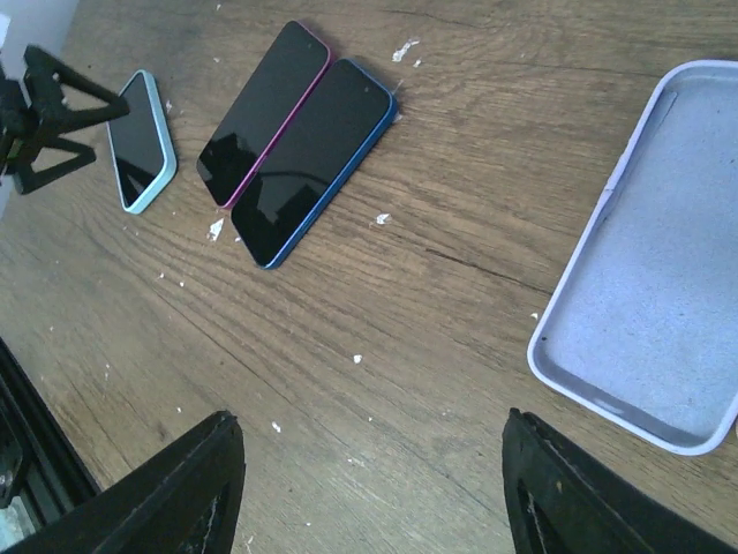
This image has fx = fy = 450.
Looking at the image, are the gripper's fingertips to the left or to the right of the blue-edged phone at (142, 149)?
Right
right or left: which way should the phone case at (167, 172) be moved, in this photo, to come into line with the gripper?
Right
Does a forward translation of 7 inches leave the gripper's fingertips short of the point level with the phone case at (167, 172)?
Yes
